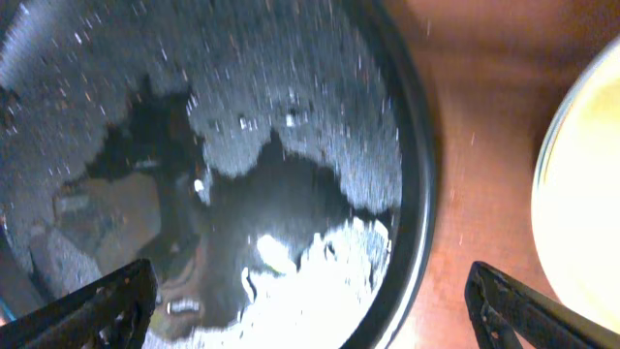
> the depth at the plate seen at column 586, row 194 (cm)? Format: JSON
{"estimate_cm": 15.2}
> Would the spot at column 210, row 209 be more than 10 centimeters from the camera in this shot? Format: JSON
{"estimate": true}
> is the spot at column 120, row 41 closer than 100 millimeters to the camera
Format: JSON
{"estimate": false}
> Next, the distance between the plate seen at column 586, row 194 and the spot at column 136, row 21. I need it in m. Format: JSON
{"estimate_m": 0.277}
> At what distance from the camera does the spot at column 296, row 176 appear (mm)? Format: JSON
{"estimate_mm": 191}
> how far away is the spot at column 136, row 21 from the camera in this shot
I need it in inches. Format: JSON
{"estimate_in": 8.0}
